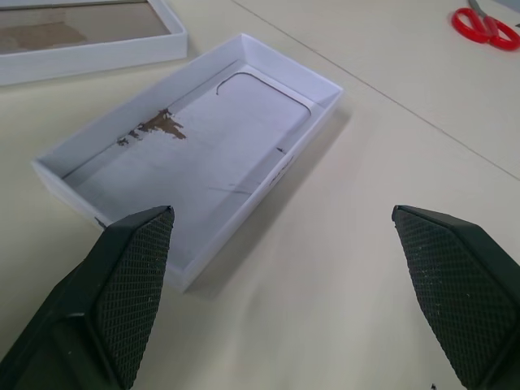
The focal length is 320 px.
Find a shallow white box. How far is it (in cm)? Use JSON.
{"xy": [249, 107], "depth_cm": 27.0}
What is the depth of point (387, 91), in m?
0.327
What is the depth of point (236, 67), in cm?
29.5
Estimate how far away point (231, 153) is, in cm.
23.6
